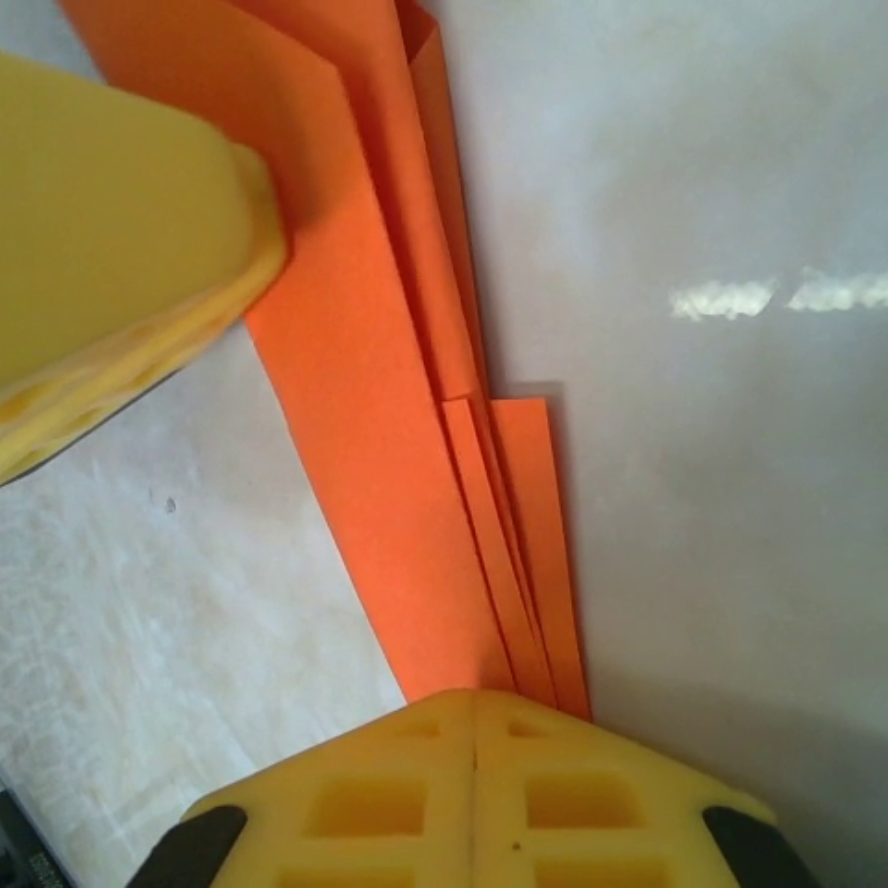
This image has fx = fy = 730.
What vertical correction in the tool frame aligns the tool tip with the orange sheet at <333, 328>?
0.048 metres up
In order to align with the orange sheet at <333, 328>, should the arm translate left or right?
Left
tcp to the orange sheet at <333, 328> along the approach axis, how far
0.015 metres
